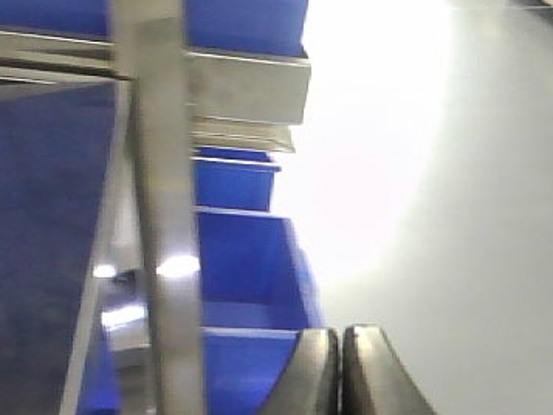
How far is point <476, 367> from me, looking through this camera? 155 centimetres
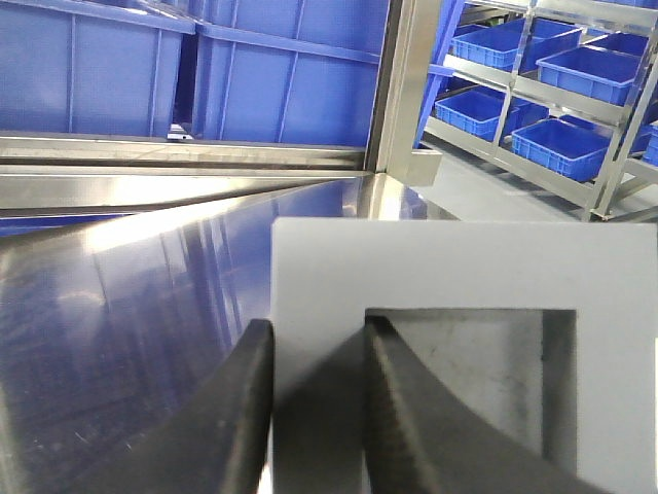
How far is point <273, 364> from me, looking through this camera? 11 centimetres
